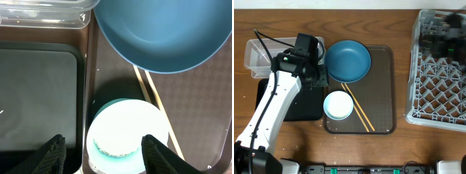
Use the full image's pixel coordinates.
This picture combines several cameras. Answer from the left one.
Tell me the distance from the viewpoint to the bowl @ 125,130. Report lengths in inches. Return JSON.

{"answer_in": 10.6}

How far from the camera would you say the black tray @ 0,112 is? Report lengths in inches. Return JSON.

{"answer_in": 8.5}

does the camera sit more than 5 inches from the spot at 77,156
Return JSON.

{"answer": true}

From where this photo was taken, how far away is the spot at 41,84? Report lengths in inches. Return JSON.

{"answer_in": 8.8}

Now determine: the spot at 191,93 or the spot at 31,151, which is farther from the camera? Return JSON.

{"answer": "spot at 191,93"}

